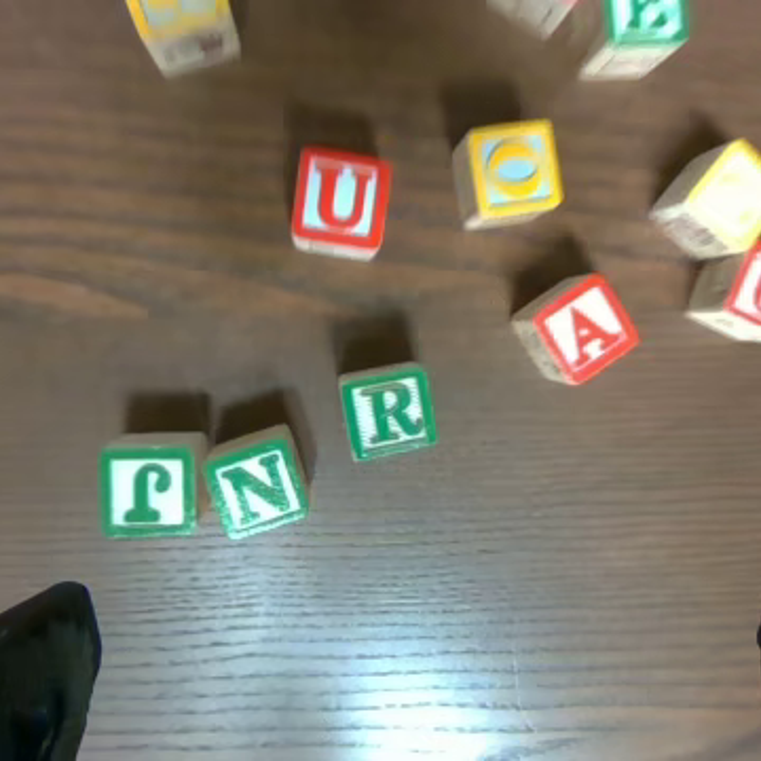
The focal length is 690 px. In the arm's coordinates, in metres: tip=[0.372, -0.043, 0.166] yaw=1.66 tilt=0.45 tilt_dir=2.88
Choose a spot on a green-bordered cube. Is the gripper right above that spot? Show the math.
Green-bordered cube: pixel (387, 394)
Where the gripper would land: (346, 451)
Offset right in the image ~ 0.012 m
Offset up in the image ~ 0.024 m
Image right, in the arm's axes = (cos(yaw), sin(yaw)) = (cos(1.66), sin(1.66)) = (-0.089, 0.996)
Image up, in the arm's axes = (-sin(yaw), cos(yaw)) = (-0.996, -0.089)
Move = offset right * image right + offset up * image up = 0.012 * (-0.089, 0.996) + 0.024 * (-0.996, -0.089) = (-0.025, 0.010) m
Target = tip + move = (0.372, -0.043) + (-0.025, 0.010) = (0.347, -0.033) m
Distance to move = sqrt((-0.025)**2 + 0.010**2) = 0.027 m
Lined up (within 0.02 m)? 0.027 >= 0.02, so no
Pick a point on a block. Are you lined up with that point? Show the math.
Block: pixel (576, 328)
Where the gripper would land: (346, 451)
Offset right in the image ~ 0.079 m
Offset up in the image ~ 0.047 m
Image right, in the arm's axes = (cos(yaw), sin(yaw)) = (cos(1.66), sin(1.66)) = (-0.089, 0.996)
Image up, in the arm's axes = (-sin(yaw), cos(yaw)) = (-0.996, -0.089)
Move = offset right * image right + offset up * image up = 0.079 * (-0.089, 0.996) + 0.047 * (-0.996, -0.089) = (-0.054, 0.075) m
Target = tip + move = (0.372, -0.043) + (-0.054, 0.075) = (0.318, 0.032) m
Distance to move = sqrt((-0.054)**2 + 0.075**2) = 0.092 m
Lined up (within 0.02 m)? 0.092 >= 0.02, so no
